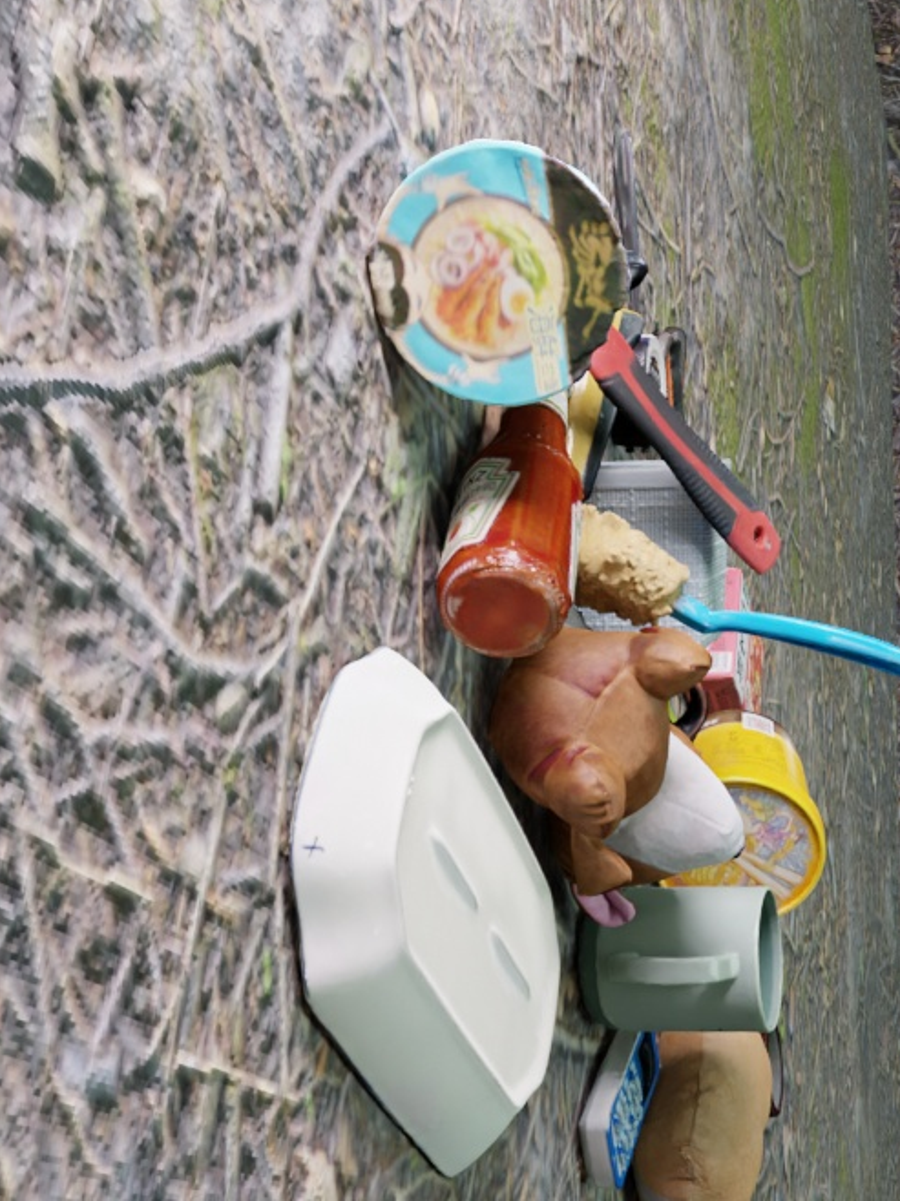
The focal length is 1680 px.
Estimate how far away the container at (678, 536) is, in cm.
99.6
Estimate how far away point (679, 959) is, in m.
0.91
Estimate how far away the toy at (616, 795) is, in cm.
87.1
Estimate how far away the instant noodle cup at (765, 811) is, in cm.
116.6
